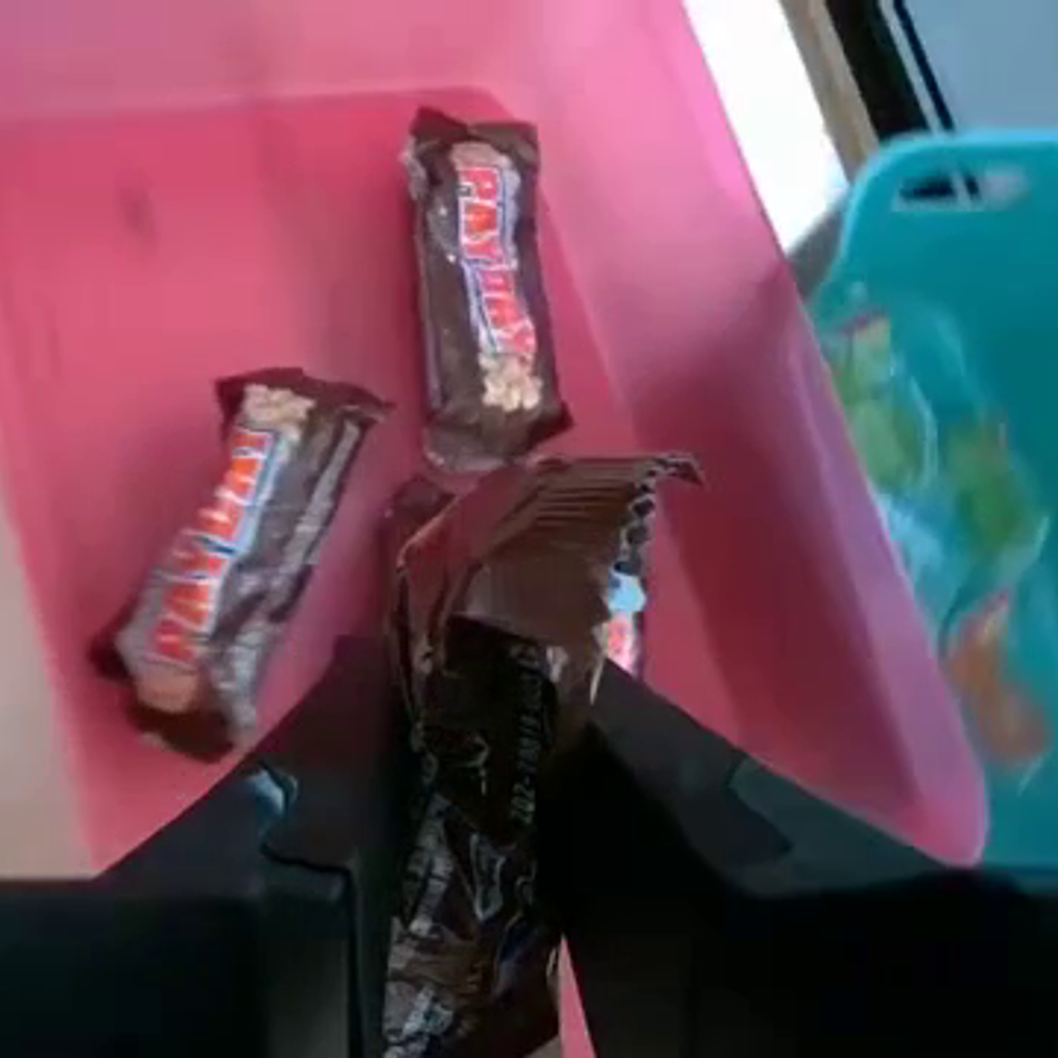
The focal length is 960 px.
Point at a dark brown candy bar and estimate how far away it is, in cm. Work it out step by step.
Pixel: (492, 383)
Opposite edges: (421, 293), (542, 284)
Size in the image = √((542 - 421)² + (293 - 284)²) = 121 px
Physical size ≈ 3.4 cm
Distance from the camera = focal length · physical size / size in the image = 960 · 3.4 / 121 = 27.0 cm
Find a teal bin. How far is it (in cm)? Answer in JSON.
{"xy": [1038, 254], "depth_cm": 29.7}
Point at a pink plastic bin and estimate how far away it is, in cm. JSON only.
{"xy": [166, 133], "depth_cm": 25.7}
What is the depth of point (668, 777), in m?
0.073
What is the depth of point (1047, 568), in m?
0.316
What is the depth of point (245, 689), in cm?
20.9
